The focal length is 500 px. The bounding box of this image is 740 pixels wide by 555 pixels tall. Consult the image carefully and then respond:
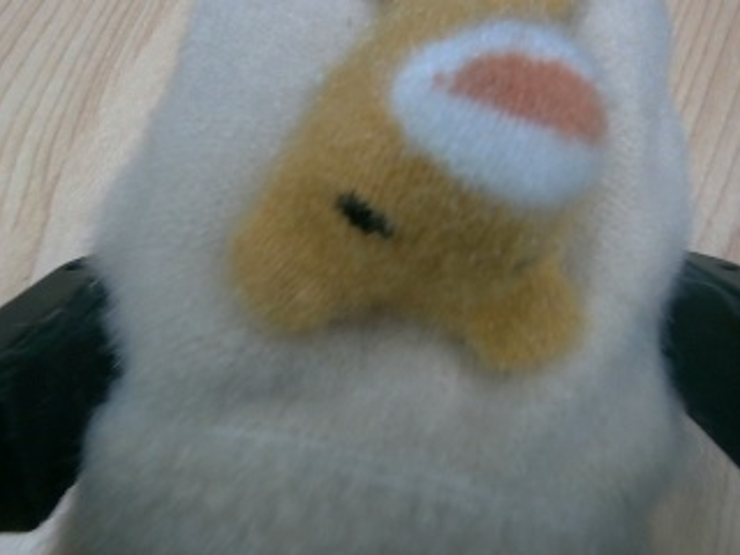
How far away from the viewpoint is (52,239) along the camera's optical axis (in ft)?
0.331

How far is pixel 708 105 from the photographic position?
11.5 cm

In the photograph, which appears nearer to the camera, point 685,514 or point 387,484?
point 387,484

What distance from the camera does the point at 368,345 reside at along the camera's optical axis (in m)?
0.072

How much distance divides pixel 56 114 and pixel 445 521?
11.4 centimetres

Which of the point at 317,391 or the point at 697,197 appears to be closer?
the point at 317,391

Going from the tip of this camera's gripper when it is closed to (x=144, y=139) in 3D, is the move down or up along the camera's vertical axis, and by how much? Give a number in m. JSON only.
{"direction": "up", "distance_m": 0.032}

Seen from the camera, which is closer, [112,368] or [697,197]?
[112,368]

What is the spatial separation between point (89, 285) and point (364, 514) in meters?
0.051

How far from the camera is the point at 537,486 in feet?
0.227

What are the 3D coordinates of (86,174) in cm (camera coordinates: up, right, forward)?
(2.2, -6.1, 10.6)

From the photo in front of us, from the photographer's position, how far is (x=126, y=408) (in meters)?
0.067

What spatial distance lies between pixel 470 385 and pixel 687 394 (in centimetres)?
3.4

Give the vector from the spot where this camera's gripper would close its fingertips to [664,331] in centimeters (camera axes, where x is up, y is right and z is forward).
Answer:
(-0.7, 4.0, -3.1)

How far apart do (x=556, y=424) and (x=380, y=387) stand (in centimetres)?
2.5

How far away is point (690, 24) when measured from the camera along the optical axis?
122 mm

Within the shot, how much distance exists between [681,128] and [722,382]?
6.5cm

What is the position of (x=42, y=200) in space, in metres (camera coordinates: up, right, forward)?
(0.016, -0.069, 0.103)

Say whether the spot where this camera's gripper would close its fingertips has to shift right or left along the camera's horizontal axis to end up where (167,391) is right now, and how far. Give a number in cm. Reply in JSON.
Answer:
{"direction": "left", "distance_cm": 3.4}

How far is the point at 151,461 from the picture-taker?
0.212 feet

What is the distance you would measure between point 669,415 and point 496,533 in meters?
0.036

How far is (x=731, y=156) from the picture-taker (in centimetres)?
11.1

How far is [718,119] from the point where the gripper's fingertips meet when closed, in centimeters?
8.1

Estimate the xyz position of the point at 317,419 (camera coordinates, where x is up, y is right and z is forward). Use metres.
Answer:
(-0.020, -0.007, 0.069)

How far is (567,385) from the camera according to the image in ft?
0.239
